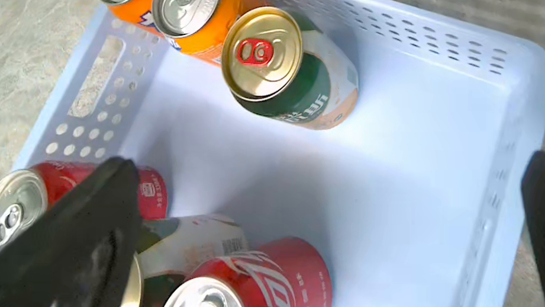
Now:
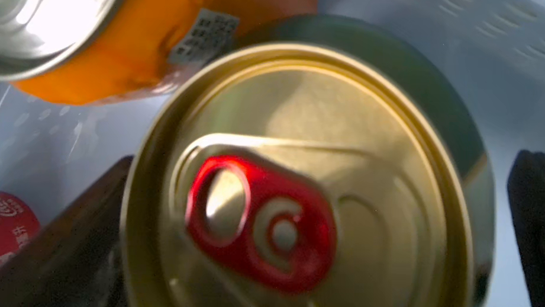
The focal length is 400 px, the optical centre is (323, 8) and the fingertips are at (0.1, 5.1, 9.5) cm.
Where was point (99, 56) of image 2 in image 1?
[207, 29]
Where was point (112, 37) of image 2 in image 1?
[211, 23]
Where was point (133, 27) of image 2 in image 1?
[217, 20]
